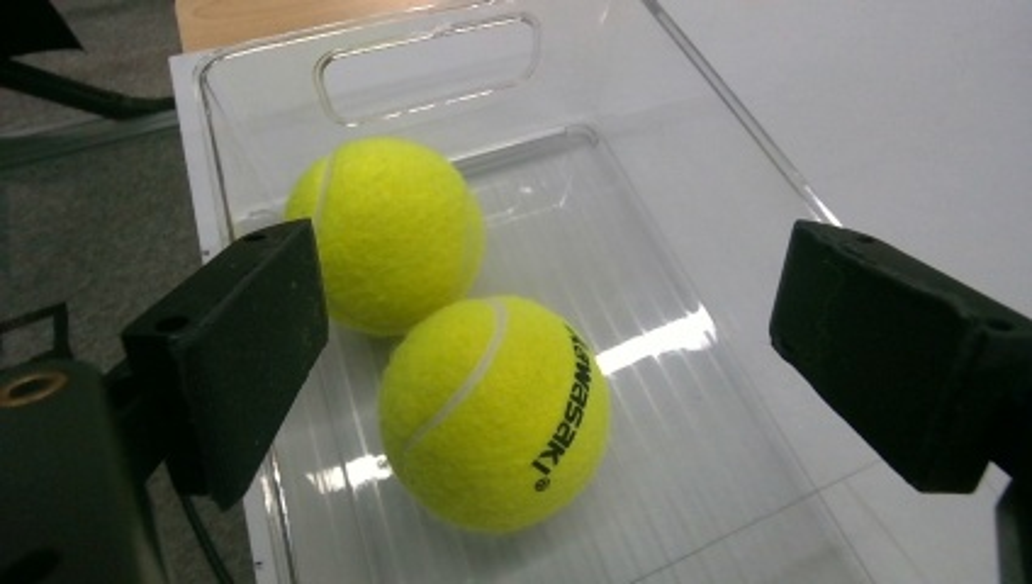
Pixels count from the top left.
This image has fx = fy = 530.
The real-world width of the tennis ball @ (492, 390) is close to 62 millimetres.
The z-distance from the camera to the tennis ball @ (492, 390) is 133 millimetres.
